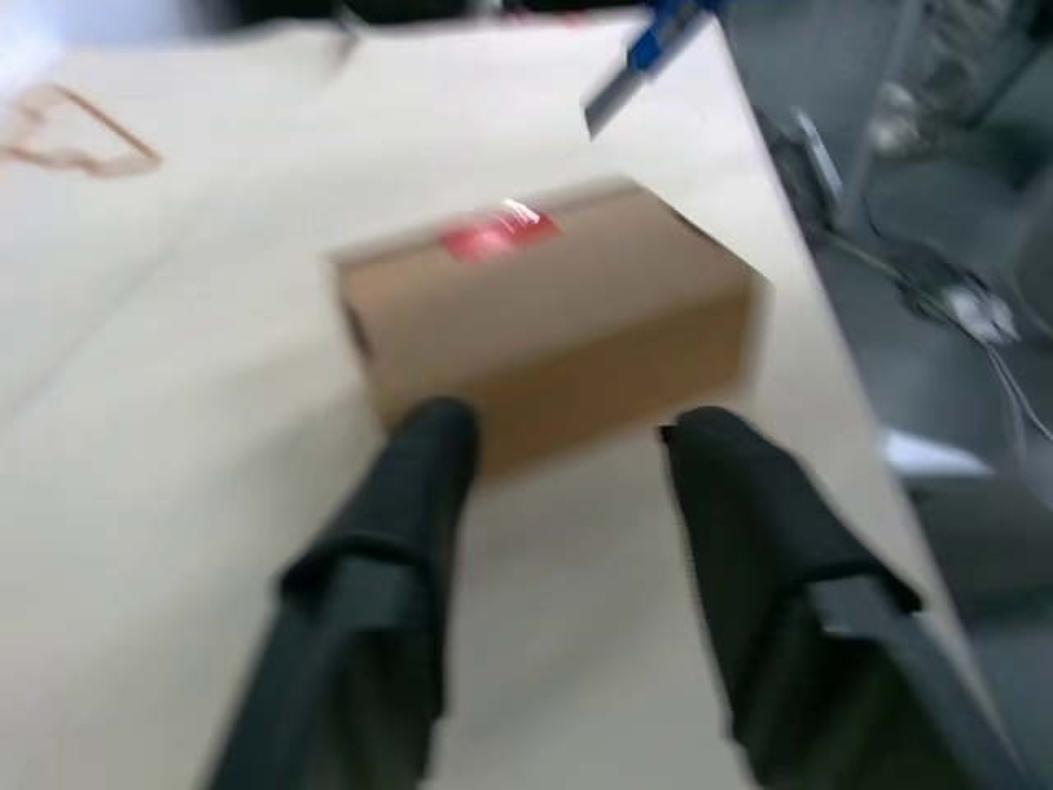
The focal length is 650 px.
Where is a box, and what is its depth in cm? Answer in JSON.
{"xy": [583, 313], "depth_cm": 22.4}
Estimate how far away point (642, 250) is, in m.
0.250
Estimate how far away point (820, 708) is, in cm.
7.6
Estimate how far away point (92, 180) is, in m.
0.482
